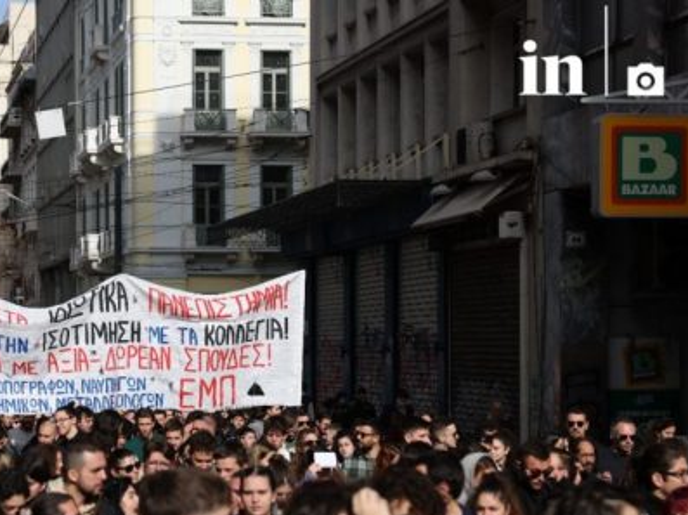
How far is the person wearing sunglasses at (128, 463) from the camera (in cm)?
1156.2
